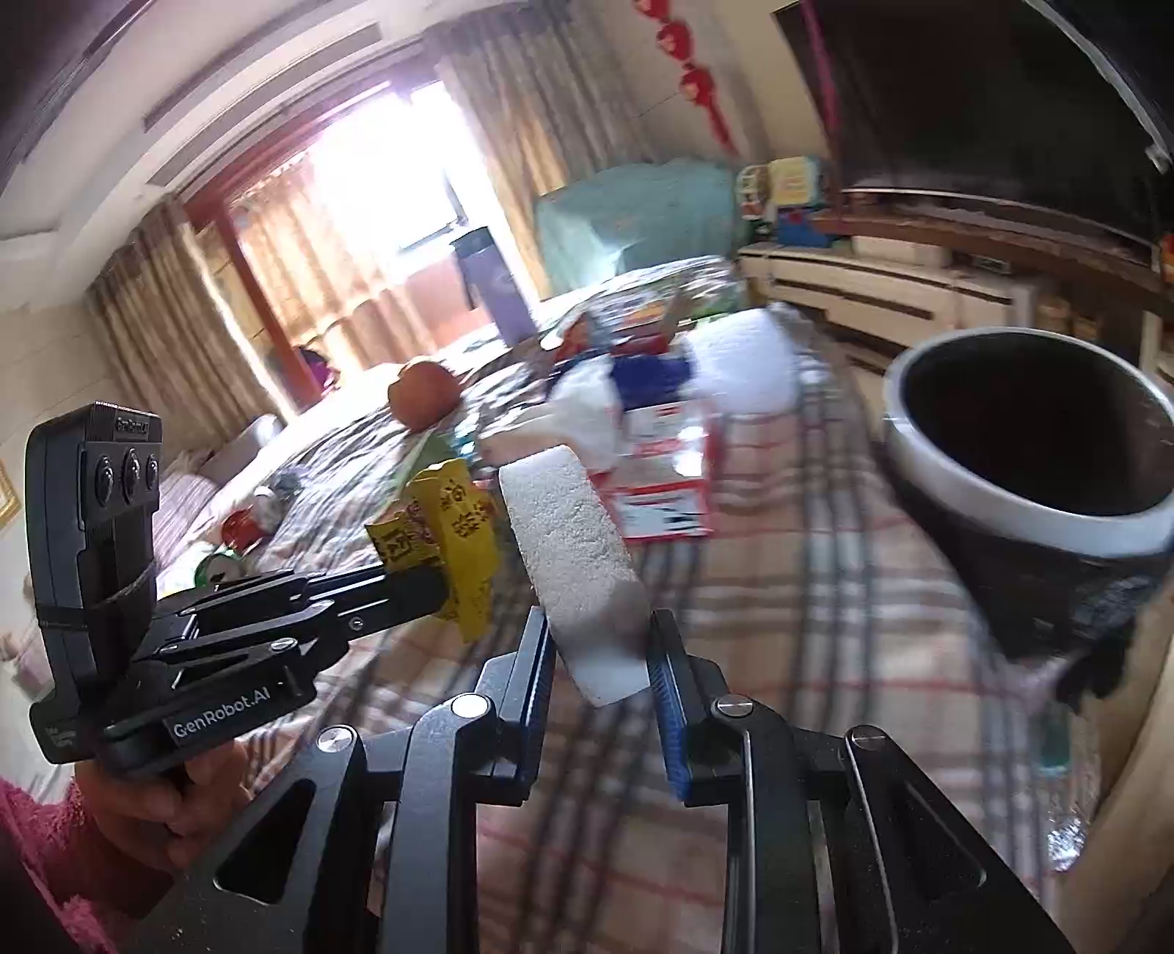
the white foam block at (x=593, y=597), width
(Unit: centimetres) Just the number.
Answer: 2.6
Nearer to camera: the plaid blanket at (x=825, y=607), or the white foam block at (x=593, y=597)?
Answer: white foam block
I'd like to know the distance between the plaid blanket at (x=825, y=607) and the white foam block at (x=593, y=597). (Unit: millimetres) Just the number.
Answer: 101
